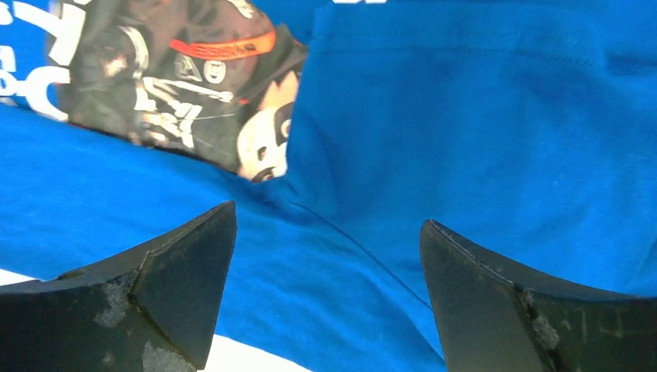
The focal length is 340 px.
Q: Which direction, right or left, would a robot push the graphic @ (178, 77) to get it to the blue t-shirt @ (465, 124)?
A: right
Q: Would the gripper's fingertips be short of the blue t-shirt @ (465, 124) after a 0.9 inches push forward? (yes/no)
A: yes
